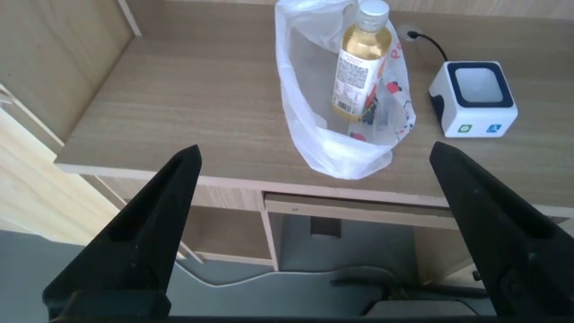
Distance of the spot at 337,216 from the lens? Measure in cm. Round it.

57cm

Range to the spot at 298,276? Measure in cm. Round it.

106cm

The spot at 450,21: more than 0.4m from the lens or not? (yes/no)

yes

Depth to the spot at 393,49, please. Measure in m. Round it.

0.50m

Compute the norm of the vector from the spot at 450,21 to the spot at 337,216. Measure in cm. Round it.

52cm

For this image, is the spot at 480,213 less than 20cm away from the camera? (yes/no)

yes

